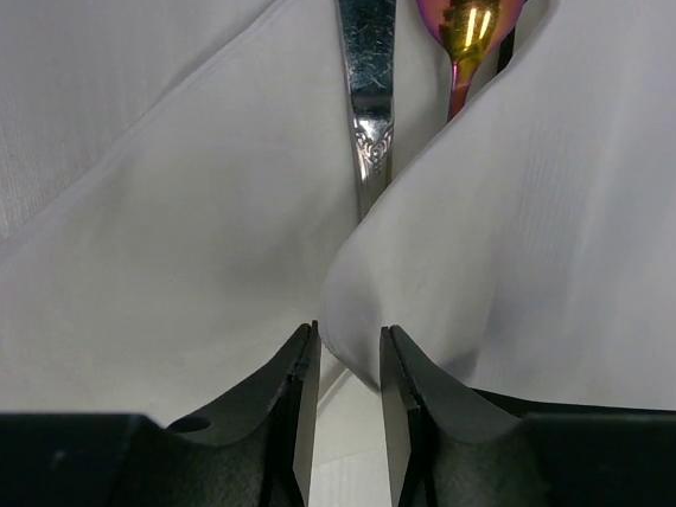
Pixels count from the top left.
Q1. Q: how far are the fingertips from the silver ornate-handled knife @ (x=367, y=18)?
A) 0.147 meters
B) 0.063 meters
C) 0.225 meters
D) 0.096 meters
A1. D) 0.096 meters

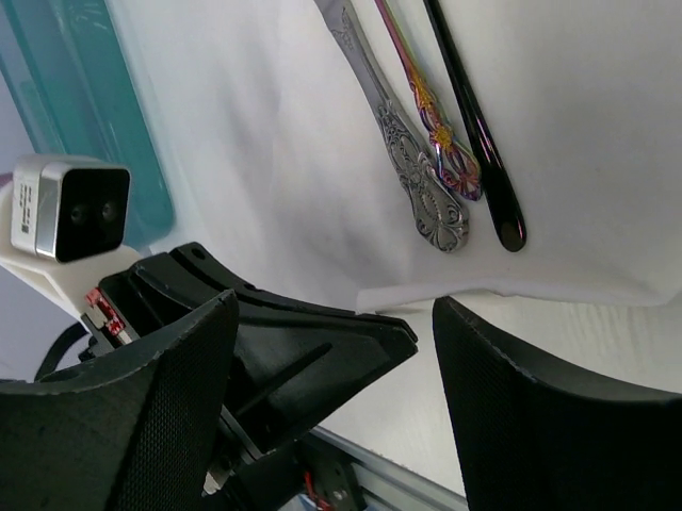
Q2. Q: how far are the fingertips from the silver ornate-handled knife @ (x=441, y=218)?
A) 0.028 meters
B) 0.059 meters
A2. B) 0.059 meters

